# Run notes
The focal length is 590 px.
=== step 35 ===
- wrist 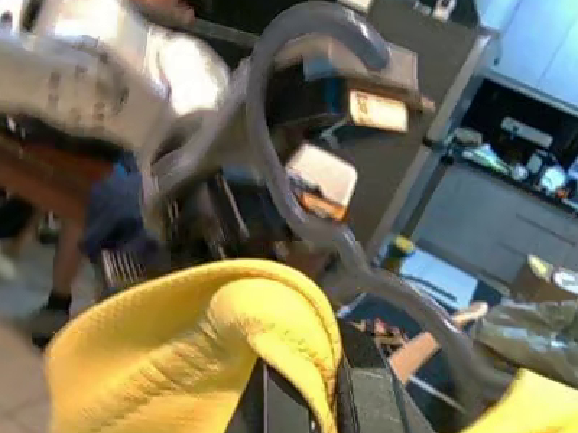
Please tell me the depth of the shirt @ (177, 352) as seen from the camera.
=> 4.3 in
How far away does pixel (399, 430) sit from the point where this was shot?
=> 2.9 in
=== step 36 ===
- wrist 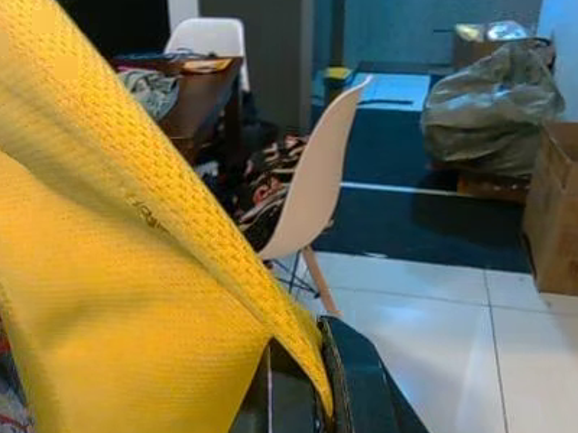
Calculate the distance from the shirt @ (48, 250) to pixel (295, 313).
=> 2.2 in
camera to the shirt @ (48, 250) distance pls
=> 4.4 in
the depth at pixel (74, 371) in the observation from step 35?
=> 4.9 in
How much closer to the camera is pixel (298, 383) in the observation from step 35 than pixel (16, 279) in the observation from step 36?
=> 1.5 in
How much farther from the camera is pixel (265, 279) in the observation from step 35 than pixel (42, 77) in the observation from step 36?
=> 0.8 in
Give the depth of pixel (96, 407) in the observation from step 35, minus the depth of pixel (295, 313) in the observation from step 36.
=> 1.2 in
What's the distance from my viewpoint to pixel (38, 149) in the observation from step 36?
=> 3.8 in
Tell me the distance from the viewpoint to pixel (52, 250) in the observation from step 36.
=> 4.4 in
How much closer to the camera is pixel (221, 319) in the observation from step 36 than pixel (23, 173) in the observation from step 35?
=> 32.7 in
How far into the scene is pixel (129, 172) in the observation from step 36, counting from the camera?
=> 3.1 in
